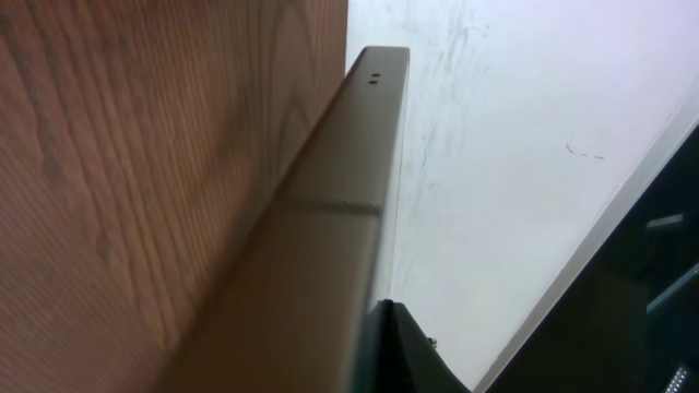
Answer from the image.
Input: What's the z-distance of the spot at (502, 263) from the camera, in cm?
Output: 49.4 centimetres
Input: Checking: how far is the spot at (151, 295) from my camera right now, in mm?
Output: 378 millimetres
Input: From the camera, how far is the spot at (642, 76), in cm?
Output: 29.3 centimetres
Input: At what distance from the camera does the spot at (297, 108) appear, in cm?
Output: 43.9 centimetres
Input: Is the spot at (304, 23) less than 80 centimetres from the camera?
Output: Yes
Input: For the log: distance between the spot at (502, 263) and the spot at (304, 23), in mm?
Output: 401 millimetres
